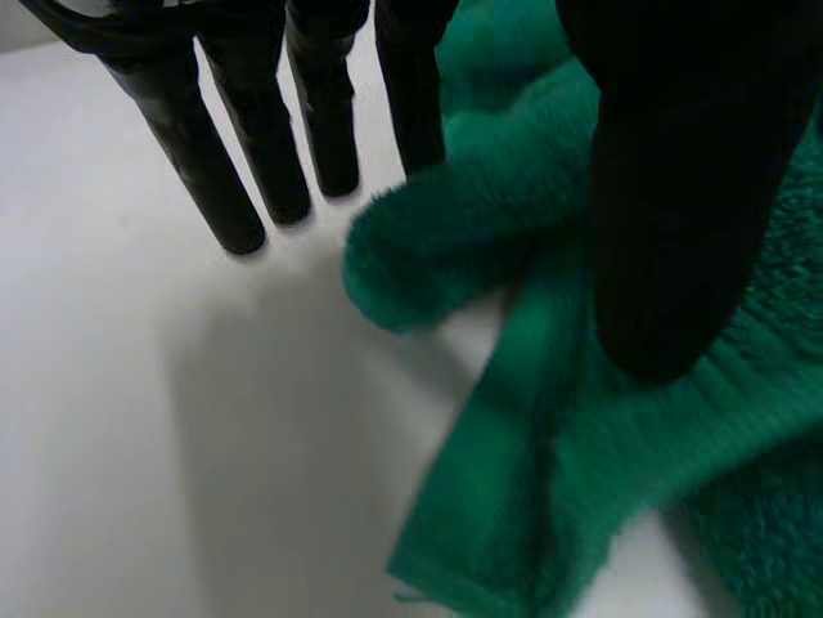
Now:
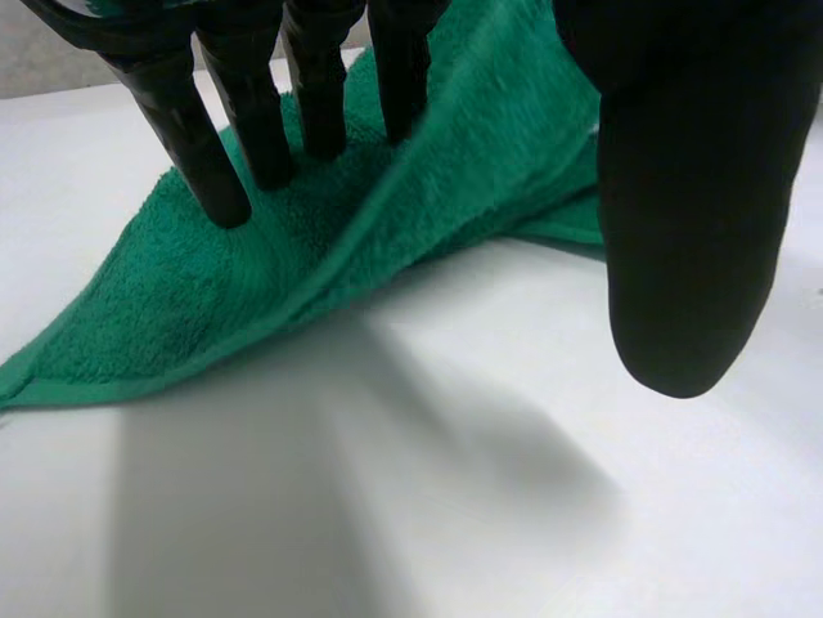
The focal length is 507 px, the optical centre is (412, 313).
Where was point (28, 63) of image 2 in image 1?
out of view
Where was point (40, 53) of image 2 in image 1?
out of view
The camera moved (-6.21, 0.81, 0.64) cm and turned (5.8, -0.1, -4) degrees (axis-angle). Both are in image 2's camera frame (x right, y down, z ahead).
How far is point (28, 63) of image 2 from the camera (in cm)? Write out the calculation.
Same point in image 1: out of view, so can't triangulate
Depth by eye ~ 55.9 cm
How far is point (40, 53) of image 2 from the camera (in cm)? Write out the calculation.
Same point in image 1: out of view, so can't triangulate
Depth by eye ~ 56.0 cm
